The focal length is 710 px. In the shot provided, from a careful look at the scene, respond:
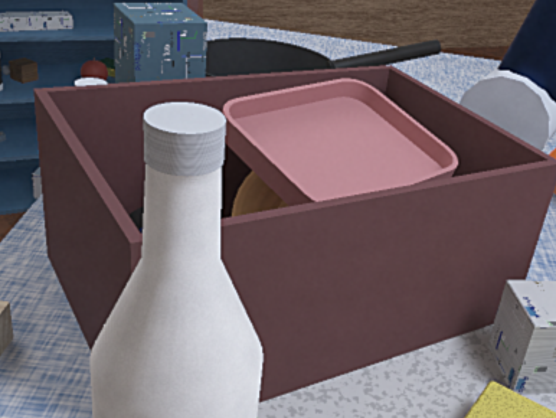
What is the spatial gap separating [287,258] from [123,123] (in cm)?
25.4

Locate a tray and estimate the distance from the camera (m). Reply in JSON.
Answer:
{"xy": [333, 141], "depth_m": 0.665}

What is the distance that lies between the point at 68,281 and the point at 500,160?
40.6 cm

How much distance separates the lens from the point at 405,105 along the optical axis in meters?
0.77

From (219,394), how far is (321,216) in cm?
21.5

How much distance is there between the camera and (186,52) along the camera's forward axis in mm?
766

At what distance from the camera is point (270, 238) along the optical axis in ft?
1.58

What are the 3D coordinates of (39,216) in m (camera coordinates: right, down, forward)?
(-0.249, 0.008, 0.771)

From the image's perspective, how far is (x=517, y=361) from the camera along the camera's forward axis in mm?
577

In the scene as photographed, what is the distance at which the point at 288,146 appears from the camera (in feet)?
2.10

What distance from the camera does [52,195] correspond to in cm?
63.0

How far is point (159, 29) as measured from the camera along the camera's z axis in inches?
29.16

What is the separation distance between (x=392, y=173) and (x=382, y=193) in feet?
0.45

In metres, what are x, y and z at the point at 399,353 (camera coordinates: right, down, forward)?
(0.107, 0.128, 0.617)

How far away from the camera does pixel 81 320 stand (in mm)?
609
